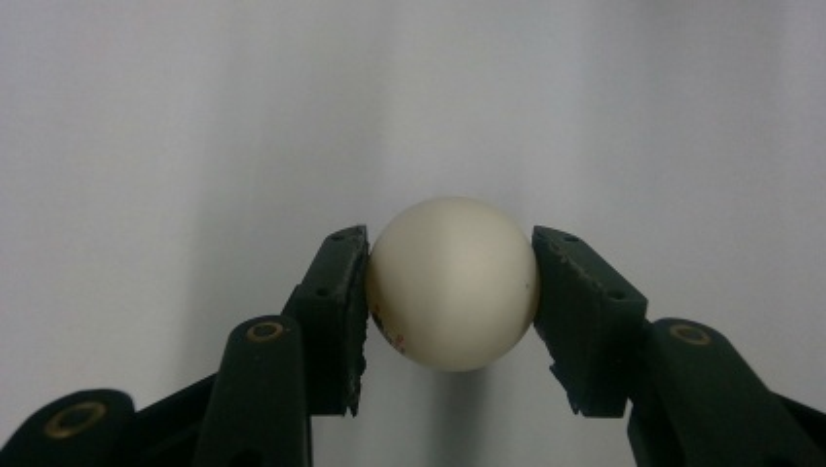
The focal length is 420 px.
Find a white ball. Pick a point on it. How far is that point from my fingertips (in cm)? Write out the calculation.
Where the fingertips would meet: at (449, 261), depth ~ 11.4 cm
White ball: at (450, 267), depth ~ 7.6 cm
Forward = object depth - fingertip depth = 7.6 - 11.4 = -3.8 cm
Right of the fingertips ~ -0.3 cm
Down from the fingertips ~ -0.1 cm
Distance = sqrt(forward**2 + right**2 + down**2) = sqrt((-3.8)**2 + (-0.3)**2 + (-0.1)**2) = 3.8 cm
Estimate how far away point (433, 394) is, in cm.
14.4
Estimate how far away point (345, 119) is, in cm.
16.4
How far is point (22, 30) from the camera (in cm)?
19.4
